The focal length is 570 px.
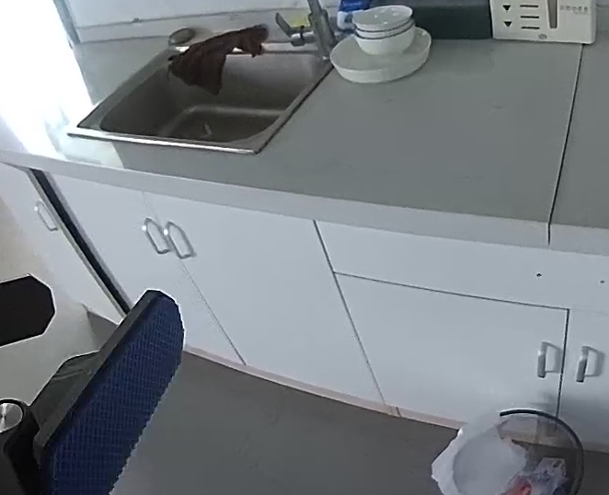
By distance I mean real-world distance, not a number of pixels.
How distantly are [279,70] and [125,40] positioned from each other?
682 mm

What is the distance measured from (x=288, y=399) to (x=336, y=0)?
105.1cm

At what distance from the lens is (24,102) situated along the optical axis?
1547 millimetres

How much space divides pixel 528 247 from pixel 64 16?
1.784 meters

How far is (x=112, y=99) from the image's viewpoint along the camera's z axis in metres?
1.360

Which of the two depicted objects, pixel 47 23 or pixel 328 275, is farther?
pixel 47 23

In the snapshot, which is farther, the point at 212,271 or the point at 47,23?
the point at 47,23

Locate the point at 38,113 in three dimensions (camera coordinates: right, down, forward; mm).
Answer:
(-761, -334, 1440)

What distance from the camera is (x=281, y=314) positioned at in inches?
48.70

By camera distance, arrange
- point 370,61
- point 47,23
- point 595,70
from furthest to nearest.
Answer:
point 47,23 → point 370,61 → point 595,70

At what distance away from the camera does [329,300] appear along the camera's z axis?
3.585 ft

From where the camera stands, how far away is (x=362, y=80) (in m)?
1.043

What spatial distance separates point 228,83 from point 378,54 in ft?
1.712

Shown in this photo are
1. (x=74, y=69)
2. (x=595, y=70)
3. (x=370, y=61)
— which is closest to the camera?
(x=595, y=70)

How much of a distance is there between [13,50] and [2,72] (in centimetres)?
26.4

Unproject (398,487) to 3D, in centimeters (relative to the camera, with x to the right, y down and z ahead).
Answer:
(19.9, 58.3, 126.9)

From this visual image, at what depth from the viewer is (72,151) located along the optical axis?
3.958 feet

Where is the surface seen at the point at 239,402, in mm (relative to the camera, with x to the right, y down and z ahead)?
(-195, 444, 1579)

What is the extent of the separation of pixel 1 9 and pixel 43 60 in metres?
0.574

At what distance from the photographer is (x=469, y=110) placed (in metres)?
0.897

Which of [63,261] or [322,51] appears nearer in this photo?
[322,51]

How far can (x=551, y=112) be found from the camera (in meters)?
0.837

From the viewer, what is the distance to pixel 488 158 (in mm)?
796
